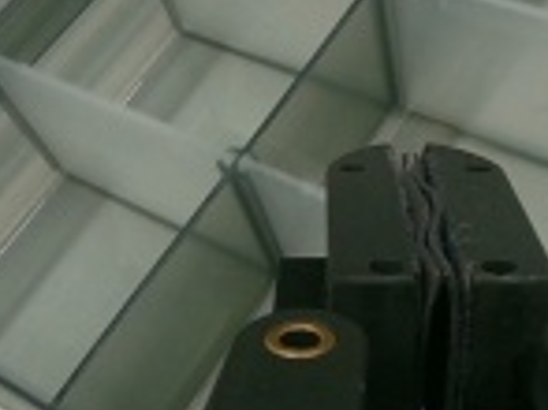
Tell me the distance from the viewpoint to pixel (240, 39).
A. 199 millimeters
B. 327 millimeters
A
From the camera, how far is pixel (13, 68)?
A. 534 millimeters
B. 237 millimeters
C. 356 millimeters
D. 158 millimeters
D
Who's closer to the camera, pixel (236, 300) or pixel (538, 292)?
A. pixel (538, 292)
B. pixel (236, 300)
A
How far from the camera would you say pixel (520, 266) is?
A. 193 millimeters
B. 297 millimeters
C. 82 millimeters
D. 126 millimeters
C
Let me know the depth of pixel (35, 311).
A. 102 millimeters
B. 178 millimeters
C. 310 millimeters
B
Determine whether pixel (42, 117) is located at a distance greater than 200 millimeters from the camera.
A. No
B. Yes
A
Please estimate how far pixel (236, 300) lies from pixel (42, 117).
A. 9 millimeters
B. 30 millimeters
C. 56 millimeters
D. 16 millimeters
C
what is distance between pixel (240, 39) and pixel (520, 266)
A. 13 millimeters
B. 61 millimeters
C. 130 millimeters
D. 28 millimeters
C
